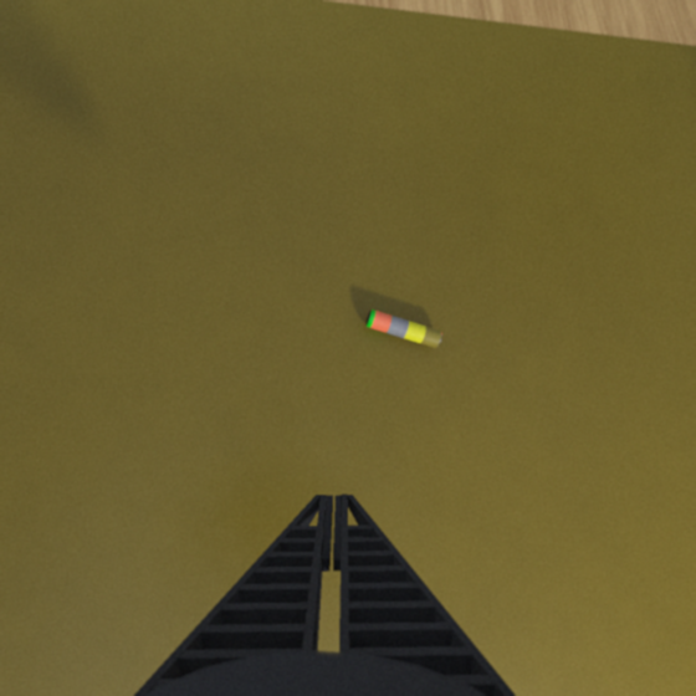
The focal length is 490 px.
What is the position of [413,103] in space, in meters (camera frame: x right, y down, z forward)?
(0.045, -0.169, 0.340)

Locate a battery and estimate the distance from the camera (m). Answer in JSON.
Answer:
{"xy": [403, 328], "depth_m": 0.284}

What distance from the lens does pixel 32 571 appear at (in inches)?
8.97

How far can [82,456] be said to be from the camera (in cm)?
24.4

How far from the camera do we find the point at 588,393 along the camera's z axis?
1.008 feet

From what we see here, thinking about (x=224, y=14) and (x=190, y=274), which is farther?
(x=224, y=14)

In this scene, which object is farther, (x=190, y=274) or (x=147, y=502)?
(x=190, y=274)

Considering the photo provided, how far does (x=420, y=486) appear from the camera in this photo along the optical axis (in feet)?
0.893

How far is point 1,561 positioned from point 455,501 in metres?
0.225

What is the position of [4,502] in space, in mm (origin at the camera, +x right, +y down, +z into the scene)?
(-163, 73, 233)

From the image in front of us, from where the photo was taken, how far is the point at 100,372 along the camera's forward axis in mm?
256

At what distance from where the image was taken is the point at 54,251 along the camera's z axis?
267mm

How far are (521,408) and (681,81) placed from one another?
0.319m

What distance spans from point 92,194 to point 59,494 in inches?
6.45

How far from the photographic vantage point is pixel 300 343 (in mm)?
280

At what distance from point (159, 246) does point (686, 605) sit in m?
0.366

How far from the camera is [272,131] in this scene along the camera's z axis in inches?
12.33
